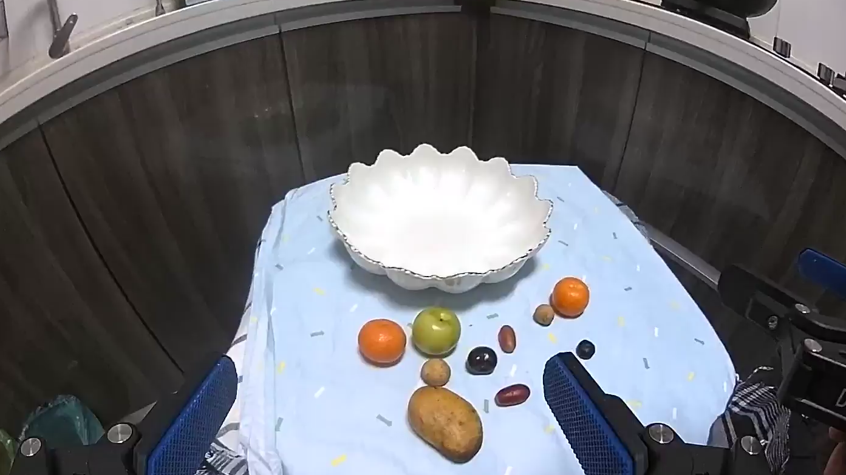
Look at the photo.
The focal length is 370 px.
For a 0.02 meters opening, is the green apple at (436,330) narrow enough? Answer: no
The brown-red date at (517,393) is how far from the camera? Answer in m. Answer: That's 0.310 meters.
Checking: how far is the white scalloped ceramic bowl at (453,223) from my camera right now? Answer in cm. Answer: 51.8 centimeters or so.
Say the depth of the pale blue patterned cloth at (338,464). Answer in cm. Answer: Somewhere near 27.6 centimeters.
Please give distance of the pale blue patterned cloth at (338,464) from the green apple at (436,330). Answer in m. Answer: Just about 0.152 meters.
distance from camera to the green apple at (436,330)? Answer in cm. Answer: Close to 34.2 centimeters.
